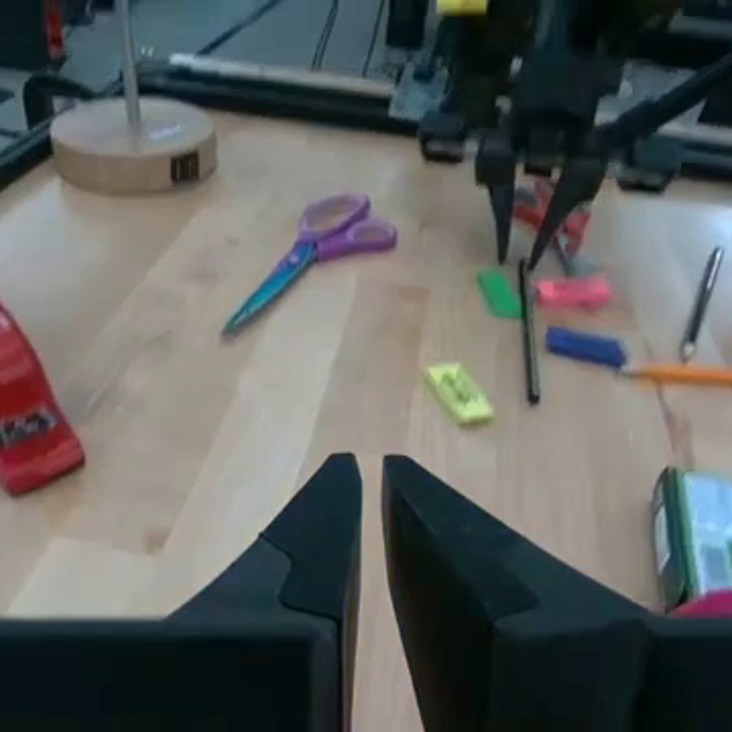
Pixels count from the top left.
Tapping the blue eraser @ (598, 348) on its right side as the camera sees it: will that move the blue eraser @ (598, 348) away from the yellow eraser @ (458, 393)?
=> No
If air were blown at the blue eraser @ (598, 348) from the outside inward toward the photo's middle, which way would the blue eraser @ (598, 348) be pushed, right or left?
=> Left
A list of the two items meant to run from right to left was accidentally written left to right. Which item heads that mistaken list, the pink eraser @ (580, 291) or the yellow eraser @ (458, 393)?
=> The yellow eraser
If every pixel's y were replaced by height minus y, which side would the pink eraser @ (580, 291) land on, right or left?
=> Right
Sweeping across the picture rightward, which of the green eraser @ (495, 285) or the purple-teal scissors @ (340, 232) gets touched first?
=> The purple-teal scissors
